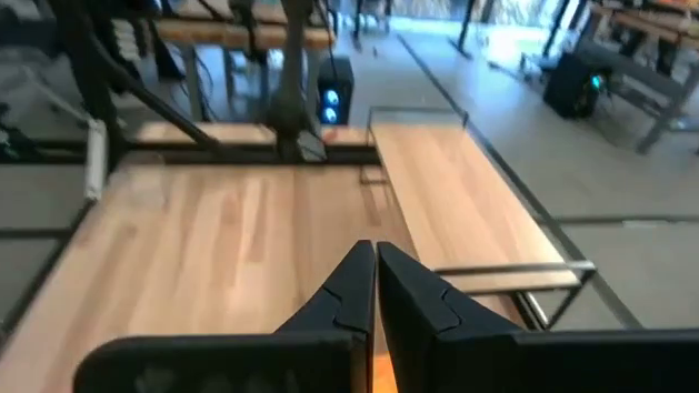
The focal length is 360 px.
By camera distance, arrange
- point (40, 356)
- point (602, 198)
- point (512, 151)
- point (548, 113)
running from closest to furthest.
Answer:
point (40, 356)
point (602, 198)
point (512, 151)
point (548, 113)

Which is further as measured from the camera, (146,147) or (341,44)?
(341,44)

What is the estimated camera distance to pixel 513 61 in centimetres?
426.6

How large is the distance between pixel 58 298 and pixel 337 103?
68.78 inches

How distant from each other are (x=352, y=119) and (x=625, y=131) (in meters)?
2.464

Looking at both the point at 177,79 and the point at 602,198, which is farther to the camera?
the point at 602,198

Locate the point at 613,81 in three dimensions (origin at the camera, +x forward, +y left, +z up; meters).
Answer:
(3.190, -2.354, 1.023)

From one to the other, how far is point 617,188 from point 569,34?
82.30 inches

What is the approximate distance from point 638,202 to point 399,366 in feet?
9.623

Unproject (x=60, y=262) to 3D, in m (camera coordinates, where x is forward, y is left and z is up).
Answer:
(0.566, 0.456, -0.104)

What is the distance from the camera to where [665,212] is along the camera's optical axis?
7.474ft

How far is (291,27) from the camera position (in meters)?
0.751

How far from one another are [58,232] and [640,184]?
125.30 inches

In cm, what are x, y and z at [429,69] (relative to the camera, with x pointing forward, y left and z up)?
(391.3, -86.6, 137.8)

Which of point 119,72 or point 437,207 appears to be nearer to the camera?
point 437,207

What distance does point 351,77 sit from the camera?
210.3 cm

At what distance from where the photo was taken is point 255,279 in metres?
0.582

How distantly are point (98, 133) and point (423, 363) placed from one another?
822 millimetres

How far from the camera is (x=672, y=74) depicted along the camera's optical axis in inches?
109.64

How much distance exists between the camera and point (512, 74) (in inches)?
162.09

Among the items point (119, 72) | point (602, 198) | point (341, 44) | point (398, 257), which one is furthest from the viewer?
point (341, 44)

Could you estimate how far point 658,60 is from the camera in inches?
112.59

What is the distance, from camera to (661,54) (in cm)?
284.3
